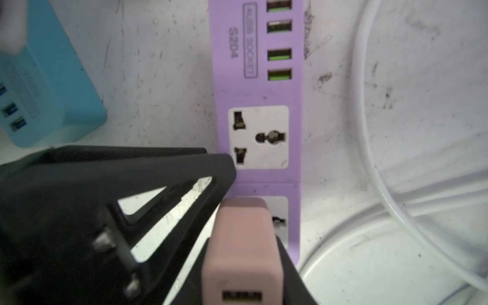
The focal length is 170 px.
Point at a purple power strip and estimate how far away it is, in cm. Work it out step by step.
Position in the image: (258, 91)
Edge pixels: (216, 131), (301, 131)
Size in pixels = 301 - 216 = 85 px
Actual size ~ 4.8 cm
Depth = focal length * actual size / size in pixels = 170 * 4.8 / 85 = 9.6 cm
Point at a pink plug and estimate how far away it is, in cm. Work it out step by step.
Position in the image: (241, 253)
Edge pixels: (206, 251), (279, 251)
Size in pixels = 279 - 206 = 73 px
Actual size ~ 2.7 cm
Depth = focal length * actual size / size in pixels = 170 * 2.7 / 73 = 6.3 cm
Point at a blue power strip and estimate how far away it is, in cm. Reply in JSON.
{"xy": [52, 92], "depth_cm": 10.7}
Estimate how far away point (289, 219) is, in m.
0.10
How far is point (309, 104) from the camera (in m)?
0.12
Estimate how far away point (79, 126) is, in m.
0.12
